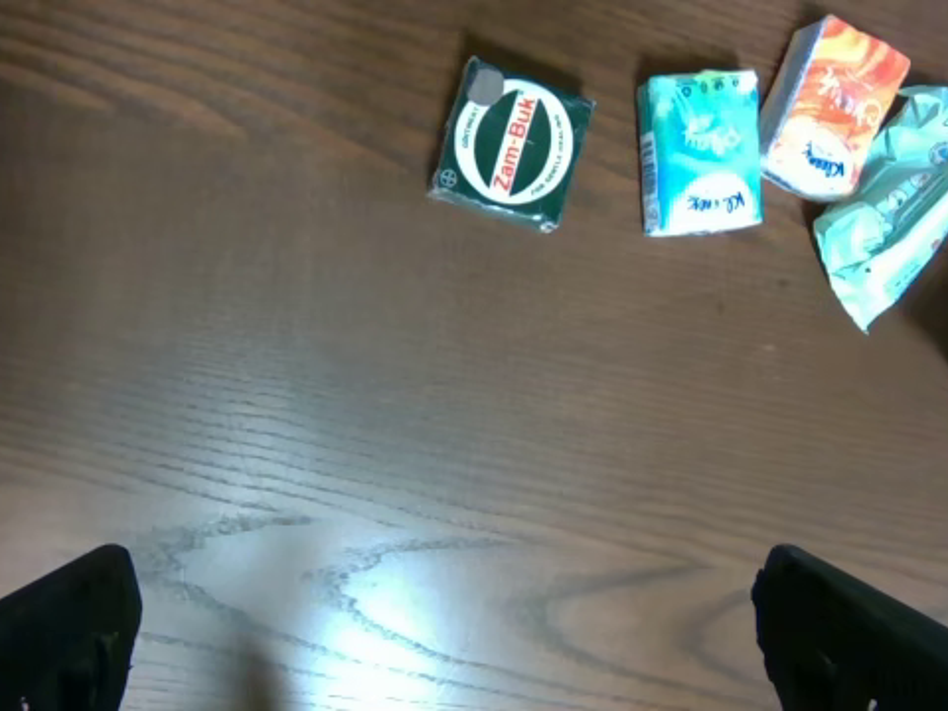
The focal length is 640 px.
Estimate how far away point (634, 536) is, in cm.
35.7
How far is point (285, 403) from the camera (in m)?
0.323
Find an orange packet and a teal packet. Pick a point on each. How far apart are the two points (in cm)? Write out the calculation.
Orange packet: at (838, 81), depth ≈ 30.5 cm
Teal packet: at (698, 107), depth ≈ 29.9 cm
Offset across the image ≈ 7.2 cm
Depth offset = 30.5 - 29.9 = 0.6 cm
Total distance = √(offset across the image² + depth offset²) = √(7.2² + 0.6²) = 7.2 cm
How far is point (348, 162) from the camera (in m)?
0.311
